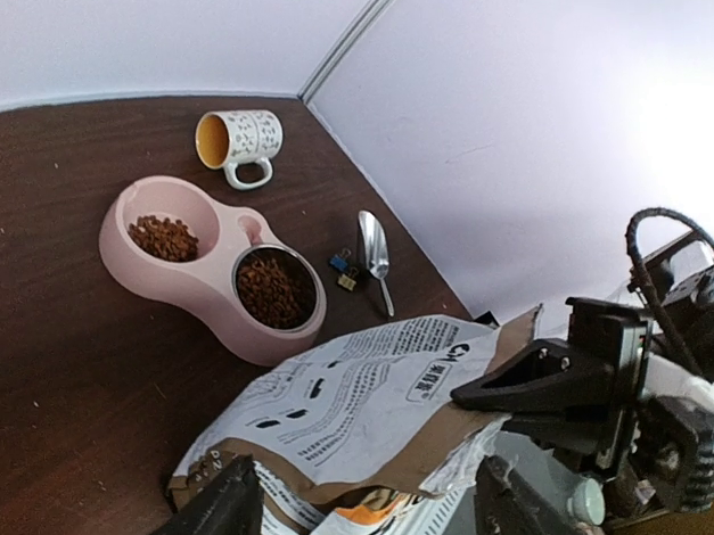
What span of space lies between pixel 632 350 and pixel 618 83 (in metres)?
0.661

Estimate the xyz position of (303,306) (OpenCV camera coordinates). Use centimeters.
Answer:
(-6.8, 5.0, 48.5)

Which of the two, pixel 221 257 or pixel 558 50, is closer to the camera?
pixel 221 257

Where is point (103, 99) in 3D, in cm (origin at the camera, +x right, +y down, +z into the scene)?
(-41.4, -27.6, 49.3)

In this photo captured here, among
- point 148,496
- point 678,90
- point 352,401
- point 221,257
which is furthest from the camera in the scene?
point 678,90

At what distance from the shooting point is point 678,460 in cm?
10.2

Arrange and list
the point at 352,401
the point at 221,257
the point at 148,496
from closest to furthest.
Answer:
the point at 352,401
the point at 148,496
the point at 221,257

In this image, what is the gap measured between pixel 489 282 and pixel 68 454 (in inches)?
31.63

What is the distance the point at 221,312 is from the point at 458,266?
58.3 centimetres

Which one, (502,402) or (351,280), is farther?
(351,280)

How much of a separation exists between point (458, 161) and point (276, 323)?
1.791 feet

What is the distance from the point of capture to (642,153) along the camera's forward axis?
0.563 meters

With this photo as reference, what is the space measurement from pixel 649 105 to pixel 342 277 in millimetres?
656

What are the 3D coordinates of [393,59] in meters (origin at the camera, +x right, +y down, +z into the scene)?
(0.081, -0.475, 0.788)

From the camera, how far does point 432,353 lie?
0.252 metres

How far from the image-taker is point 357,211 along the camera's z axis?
0.748 m

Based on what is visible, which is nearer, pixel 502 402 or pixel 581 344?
pixel 502 402

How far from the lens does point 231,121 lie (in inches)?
20.22

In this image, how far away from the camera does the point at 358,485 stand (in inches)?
5.97

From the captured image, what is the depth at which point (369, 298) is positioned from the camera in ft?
2.048

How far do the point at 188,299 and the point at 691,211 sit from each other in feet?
2.783

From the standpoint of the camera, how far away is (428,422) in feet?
0.571

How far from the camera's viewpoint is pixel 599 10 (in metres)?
0.519
